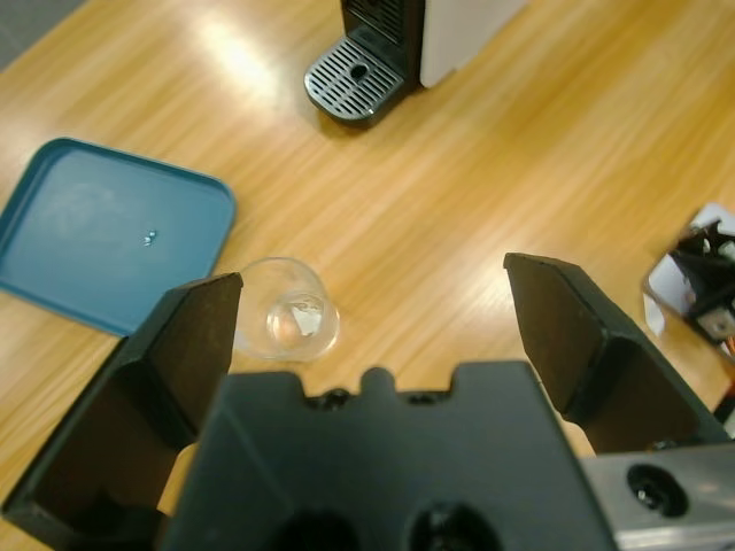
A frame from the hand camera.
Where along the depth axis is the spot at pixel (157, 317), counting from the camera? 0.082 meters
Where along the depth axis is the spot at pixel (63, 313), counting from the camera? 0.313 meters
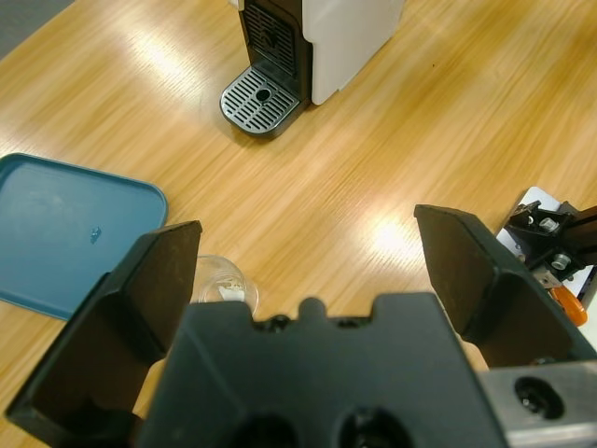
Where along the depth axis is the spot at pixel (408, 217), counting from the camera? 0.338 meters
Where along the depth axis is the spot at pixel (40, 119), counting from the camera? 0.361 meters
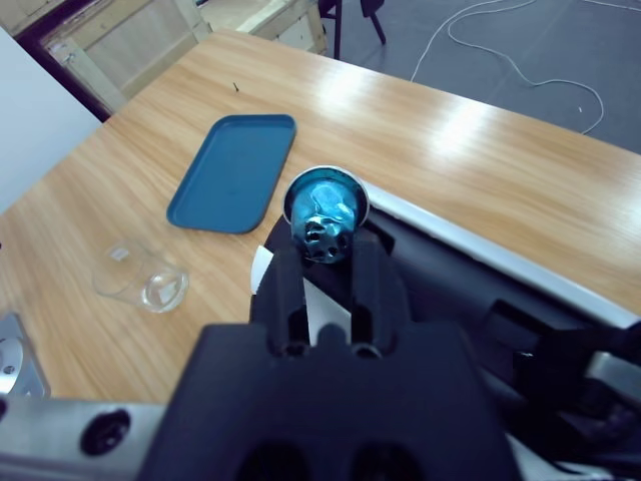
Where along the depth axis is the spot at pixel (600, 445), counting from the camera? 0.079 meters
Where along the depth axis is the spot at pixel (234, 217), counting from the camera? 0.450 meters
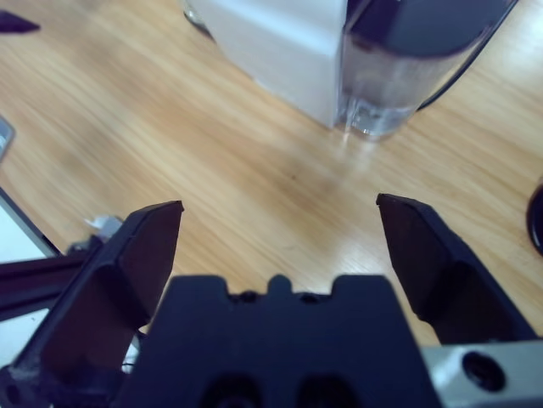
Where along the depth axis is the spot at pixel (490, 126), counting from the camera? 0.280 meters
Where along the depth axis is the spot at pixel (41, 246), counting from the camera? 0.406 meters
